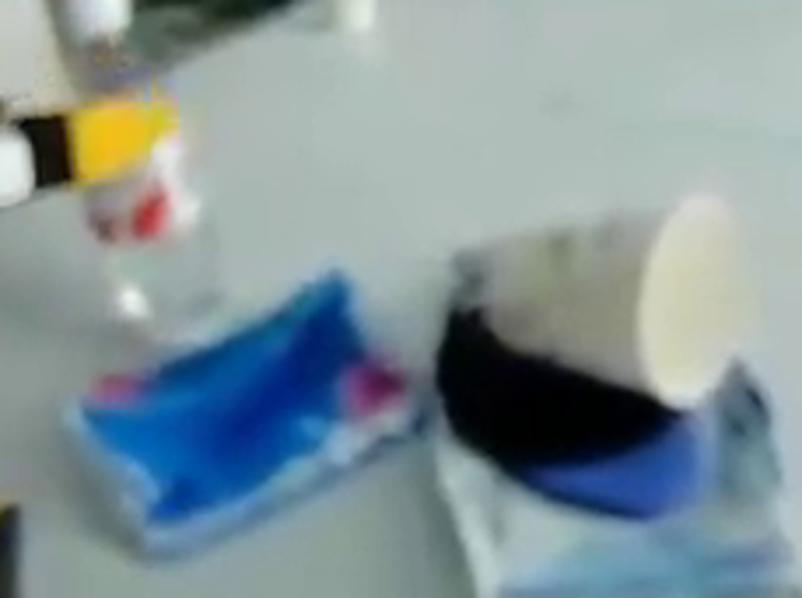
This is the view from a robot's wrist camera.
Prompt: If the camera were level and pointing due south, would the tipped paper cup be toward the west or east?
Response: west

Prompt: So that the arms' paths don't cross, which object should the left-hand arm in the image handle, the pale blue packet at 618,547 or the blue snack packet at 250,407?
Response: the blue snack packet

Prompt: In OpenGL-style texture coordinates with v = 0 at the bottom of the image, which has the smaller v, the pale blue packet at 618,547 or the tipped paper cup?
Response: the pale blue packet

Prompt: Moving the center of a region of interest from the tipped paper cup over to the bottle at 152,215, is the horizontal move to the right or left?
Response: left

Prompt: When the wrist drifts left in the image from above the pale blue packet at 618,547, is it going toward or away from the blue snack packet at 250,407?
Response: toward

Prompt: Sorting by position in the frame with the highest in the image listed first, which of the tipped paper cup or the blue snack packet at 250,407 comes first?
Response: the tipped paper cup

